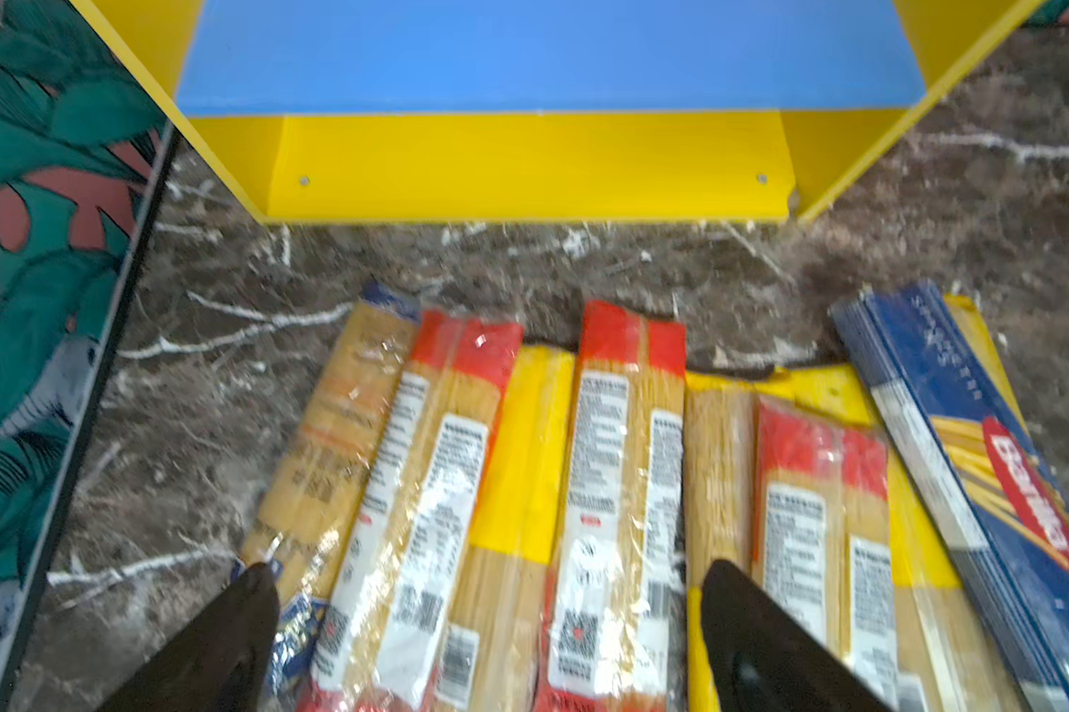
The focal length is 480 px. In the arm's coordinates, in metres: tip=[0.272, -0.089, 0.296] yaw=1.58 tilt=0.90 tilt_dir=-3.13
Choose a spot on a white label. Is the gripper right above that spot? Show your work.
White label: at (430, 566)
Spot straight below the gripper: (489, 559)
Offset right in the picture ≈ -0.038 m
Offset up in the picture ≈ -0.004 m
Picture right, in the arm's axes = (cos(yaw), sin(yaw)) = (cos(1.58), sin(1.58)) = (-0.009, 1.000)
Picture up, in the arm's axes = (-sin(yaw), cos(yaw)) = (-1.000, -0.009)
Move = offset right × picture right + offset up × picture up = -0.038 × (-0.009, 1.000) + (-0.004) × (-1.000, -0.009) = (0.004, -0.038) m
New position = tip + move = (0.272, -0.089) + (0.004, -0.038) = (0.276, -0.127) m
Length of the move = √(0.004² + (-0.038)²) = 0.038 m
Lined up (within 0.02 m)? 0.038 ≥ 0.02, so no
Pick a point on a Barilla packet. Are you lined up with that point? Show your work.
Barilla packet: at (955, 453)
Spot straight below the gripper: (489, 559)
Offset right in the picture ≈ 0.295 m
Offset up in the picture ≈ 0.055 m
Picture right, in the arm's axes = (cos(yaw), sin(yaw)) = (cos(1.58), sin(1.58)) = (-0.009, 1.000)
Picture up, in the arm's axes = (-sin(yaw), cos(yaw)) = (-1.000, -0.009)
Move = offset right × picture right + offset up × picture up = 0.295 × (-0.009, 1.000) + 0.055 × (-1.000, -0.009) = (-0.058, 0.295) m
New position = tip + move = (0.272, -0.089) + (-0.058, 0.295) = (0.214, 0.206) m
Length of the move = √((-0.058)² + 0.295²) = 0.301 m
Lined up (within 0.02 m)? 0.301 ≥ 0.02, so no
